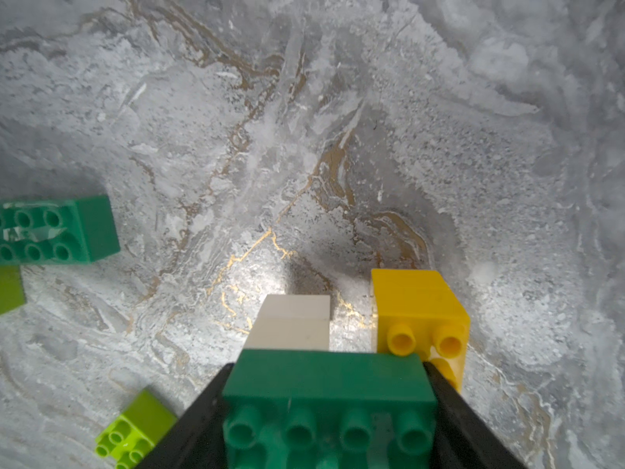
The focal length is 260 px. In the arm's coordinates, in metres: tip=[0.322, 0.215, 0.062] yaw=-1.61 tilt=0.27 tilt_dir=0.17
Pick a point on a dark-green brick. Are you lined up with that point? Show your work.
Dark-green brick: pixel (329, 389)
Spot straight below the gripper: (337, 305)
Offset right in the image ≈ 0.000 m
Offset up in the image ≈ 0.013 m, ignoring height (the point only appears below the landing spot because of the viewpoint)
Image right, in the arm's axes = (cos(yaw), sin(yaw)) = (cos(-1.61), sin(-1.61)) = (-0.039, -0.999)
Image up, in the arm's axes = (-sin(yaw), cos(yaw)) = (0.999, -0.039)
Move = offset right · image right + offset up · image up = 0.000 · (-0.039, -0.999) + 0.013 · (0.999, -0.039) = (0.013, -0.001) m
Target = tip + move = (0.322, 0.215) + (0.013, -0.001) = (0.335, 0.214) m
Distance to move = √(0.013² + (-0.001)²) = 0.013 m
Lined up (within 0.02 m)? 0.013 < 0.02, so yes
